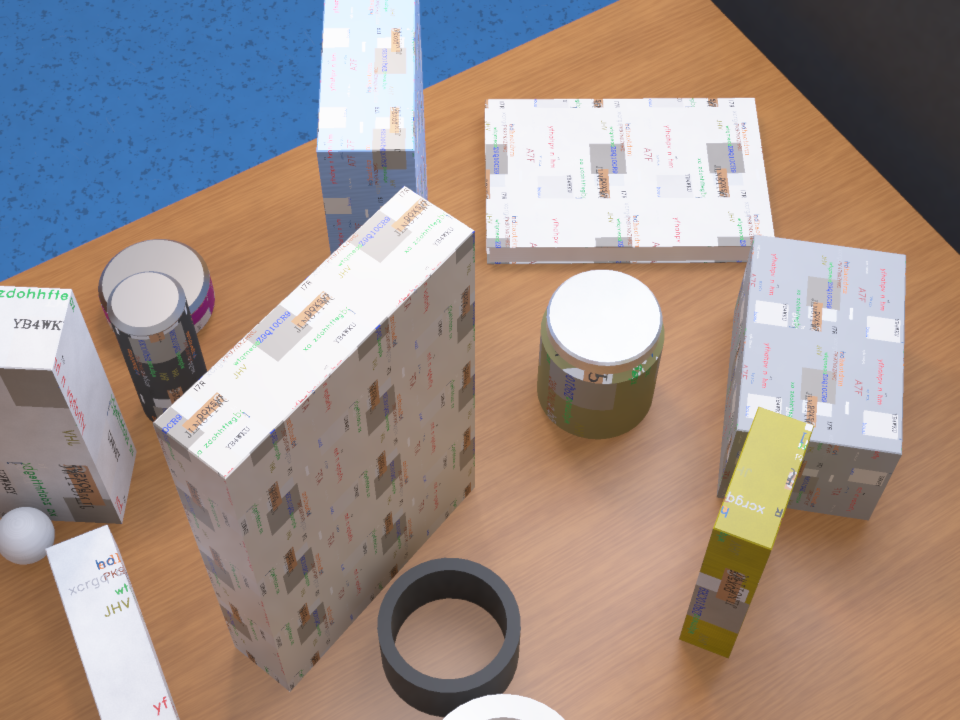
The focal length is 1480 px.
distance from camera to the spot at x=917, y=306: 116.4 cm.
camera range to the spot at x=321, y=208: 121.4 cm.
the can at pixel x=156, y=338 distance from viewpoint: 99.7 cm.
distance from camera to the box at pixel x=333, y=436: 81.6 cm.
